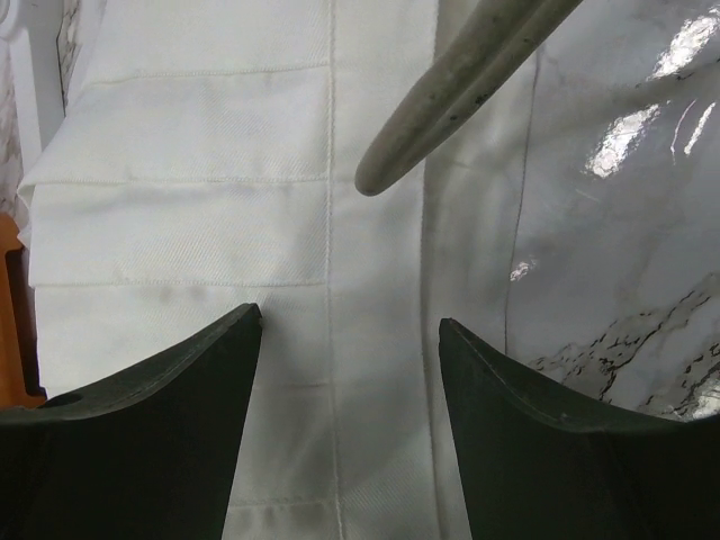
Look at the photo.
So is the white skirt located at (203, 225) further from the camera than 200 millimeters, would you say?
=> No
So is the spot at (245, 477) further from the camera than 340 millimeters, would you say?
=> No
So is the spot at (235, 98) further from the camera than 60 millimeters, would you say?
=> Yes
